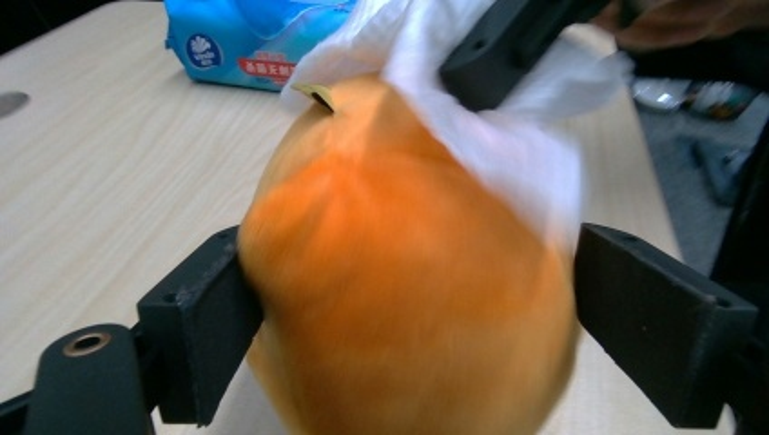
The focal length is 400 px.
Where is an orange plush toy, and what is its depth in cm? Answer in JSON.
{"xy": [418, 334], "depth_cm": 7.2}
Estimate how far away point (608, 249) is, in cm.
8.5
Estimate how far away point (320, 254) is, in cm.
7.2
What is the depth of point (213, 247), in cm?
8.2
